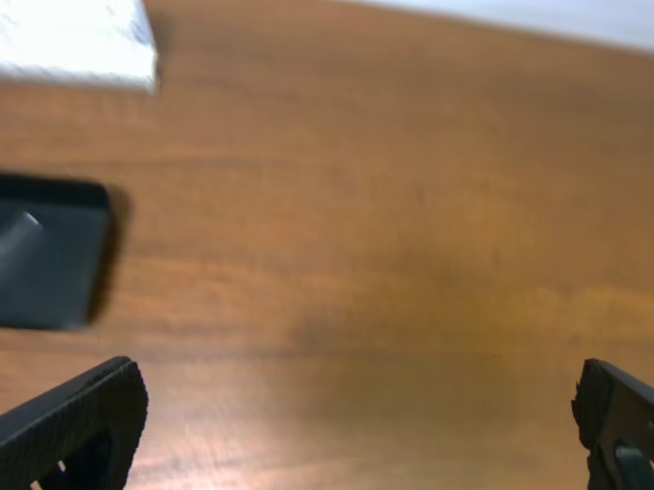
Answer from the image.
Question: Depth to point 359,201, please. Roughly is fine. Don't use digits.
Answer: Forty-seven centimetres

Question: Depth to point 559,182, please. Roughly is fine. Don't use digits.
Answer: Fifty-one centimetres

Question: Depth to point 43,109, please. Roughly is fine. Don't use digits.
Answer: Forty-seven centimetres

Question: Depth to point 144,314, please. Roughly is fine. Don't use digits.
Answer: Forty centimetres

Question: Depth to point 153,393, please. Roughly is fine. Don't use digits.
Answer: Thirty-seven centimetres

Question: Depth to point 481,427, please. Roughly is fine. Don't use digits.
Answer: Thirty-nine centimetres

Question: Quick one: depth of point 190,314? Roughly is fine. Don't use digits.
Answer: Forty centimetres

